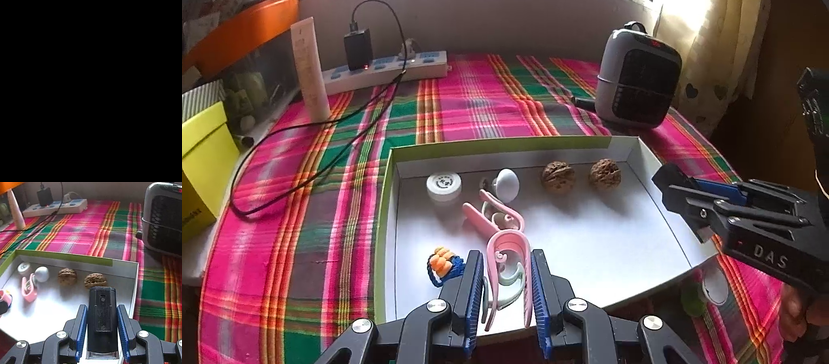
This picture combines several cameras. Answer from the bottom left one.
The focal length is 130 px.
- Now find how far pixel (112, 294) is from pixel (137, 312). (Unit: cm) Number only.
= 7.3
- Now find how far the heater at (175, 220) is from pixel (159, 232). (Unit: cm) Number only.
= 3.7
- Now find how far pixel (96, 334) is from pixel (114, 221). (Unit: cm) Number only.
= 30.3
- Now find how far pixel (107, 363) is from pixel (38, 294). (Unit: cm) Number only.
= 14.6
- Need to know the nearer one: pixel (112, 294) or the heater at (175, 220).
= pixel (112, 294)
